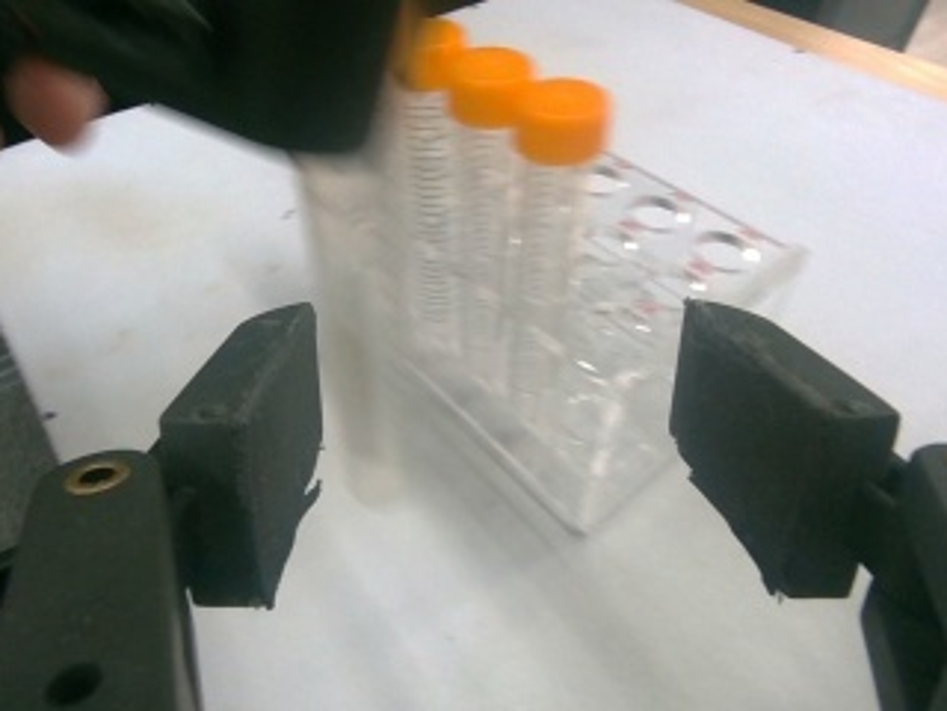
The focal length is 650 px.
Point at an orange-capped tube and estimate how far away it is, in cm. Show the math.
Pixel: (489, 72)
Edges: (451, 88), (522, 88)
Size in the image = 522 − 451 = 71 px
True size ≈ 1.6 cm
Depth = focal length × true size ÷ size in the image = 650 × 1.6 ÷ 71 = 14.6 cm
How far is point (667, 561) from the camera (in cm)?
19.5
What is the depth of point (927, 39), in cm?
213.3
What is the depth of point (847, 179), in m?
0.331
